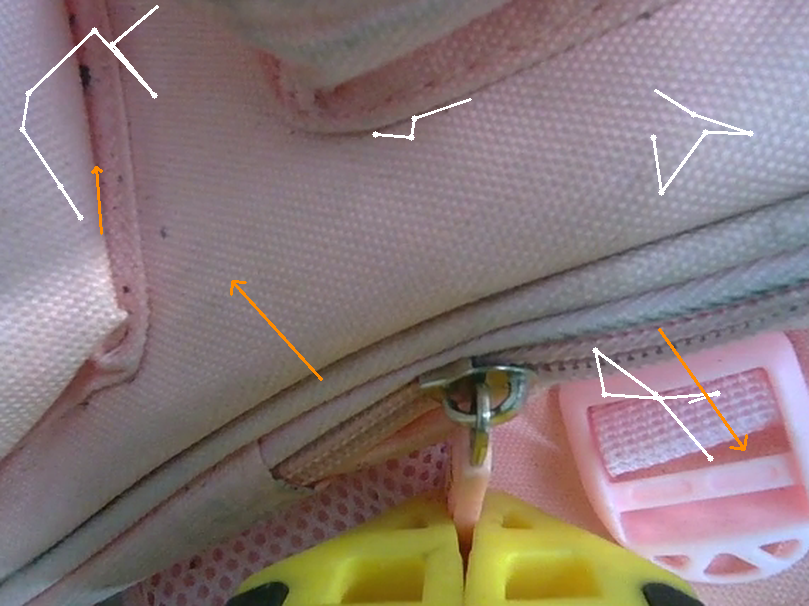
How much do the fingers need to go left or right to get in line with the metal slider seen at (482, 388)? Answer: Close to 3 millimetres to the right.
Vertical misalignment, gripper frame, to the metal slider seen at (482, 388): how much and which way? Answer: Estimate: 30 millimetres up.
